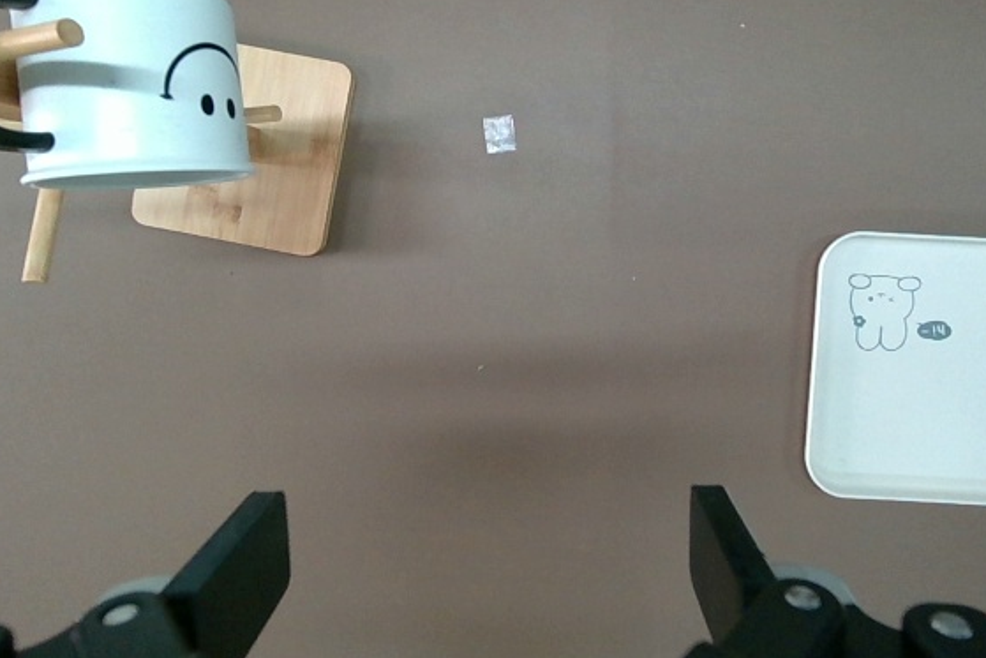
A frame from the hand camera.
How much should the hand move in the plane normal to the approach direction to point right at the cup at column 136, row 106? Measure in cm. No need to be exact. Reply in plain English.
The alignment correction needed for the cup at column 136, row 106 in gripper coordinates is 15cm to the left and 11cm up.

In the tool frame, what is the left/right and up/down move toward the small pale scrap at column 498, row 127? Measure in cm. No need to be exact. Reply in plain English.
The alignment correction needed for the small pale scrap at column 498, row 127 in the tool frame is 2cm to the left and 12cm up.

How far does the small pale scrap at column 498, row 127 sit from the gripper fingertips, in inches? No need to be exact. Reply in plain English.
The gap from the gripper tips to the small pale scrap at column 498, row 127 is around 17in.

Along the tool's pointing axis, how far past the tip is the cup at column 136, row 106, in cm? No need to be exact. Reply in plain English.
In the pointing direction, the distance still to close between the jaws and the cup at column 136, row 106 is 12cm.

